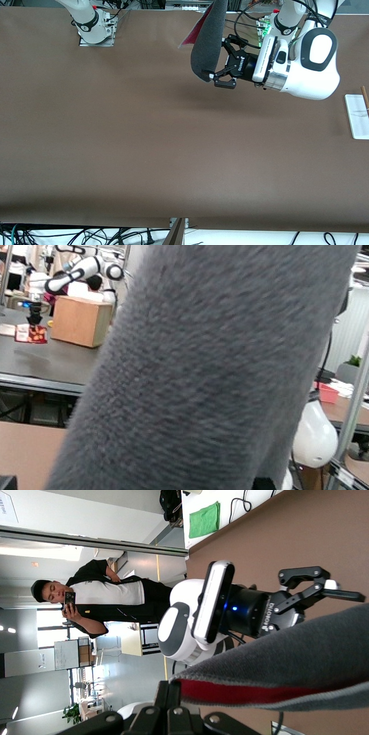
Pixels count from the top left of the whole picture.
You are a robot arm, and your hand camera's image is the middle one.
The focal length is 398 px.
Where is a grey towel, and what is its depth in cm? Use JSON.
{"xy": [230, 341], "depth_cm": 11.3}
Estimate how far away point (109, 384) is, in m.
0.116
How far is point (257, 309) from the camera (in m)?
0.114
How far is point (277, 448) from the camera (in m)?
0.135
